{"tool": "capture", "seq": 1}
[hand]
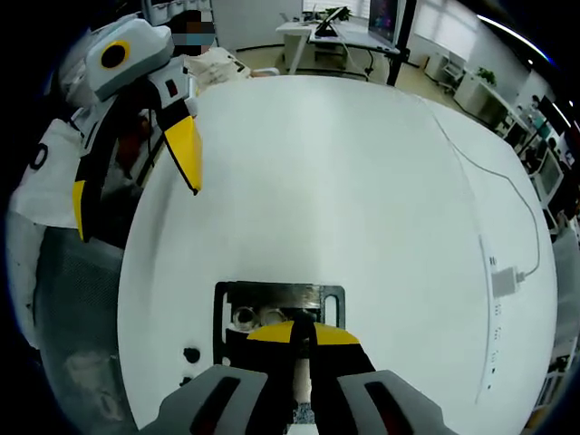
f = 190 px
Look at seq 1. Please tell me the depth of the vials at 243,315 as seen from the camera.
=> Around 14.0cm
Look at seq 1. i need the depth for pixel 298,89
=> Around 34.5cm
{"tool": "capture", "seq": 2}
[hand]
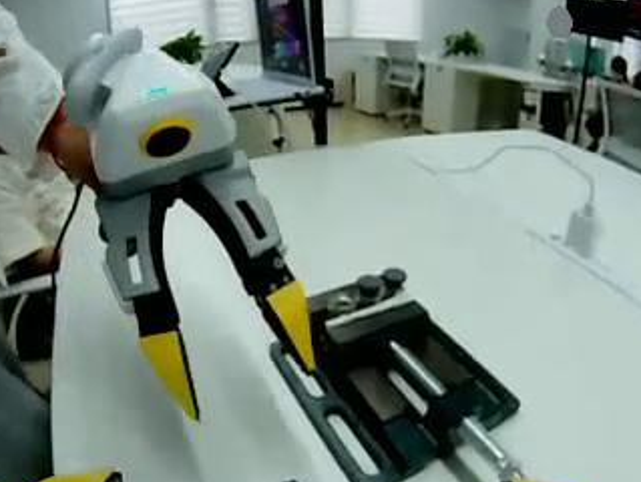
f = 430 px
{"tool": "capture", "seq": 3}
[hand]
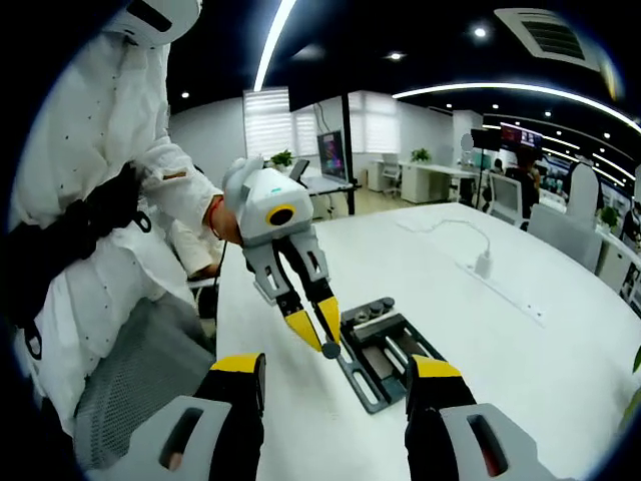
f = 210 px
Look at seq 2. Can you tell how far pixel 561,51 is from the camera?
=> Around 346.6cm
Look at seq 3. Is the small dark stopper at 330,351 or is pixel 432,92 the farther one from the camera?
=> Pixel 432,92
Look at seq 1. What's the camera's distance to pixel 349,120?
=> Around 29.7cm
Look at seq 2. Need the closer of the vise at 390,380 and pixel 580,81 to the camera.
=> The vise at 390,380
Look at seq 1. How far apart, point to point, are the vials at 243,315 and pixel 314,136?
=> Around 26.7cm
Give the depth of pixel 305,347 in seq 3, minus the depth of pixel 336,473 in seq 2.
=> 7.3cm
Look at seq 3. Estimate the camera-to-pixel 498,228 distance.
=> Around 70.5cm
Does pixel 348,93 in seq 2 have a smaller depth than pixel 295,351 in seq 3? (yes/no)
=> No
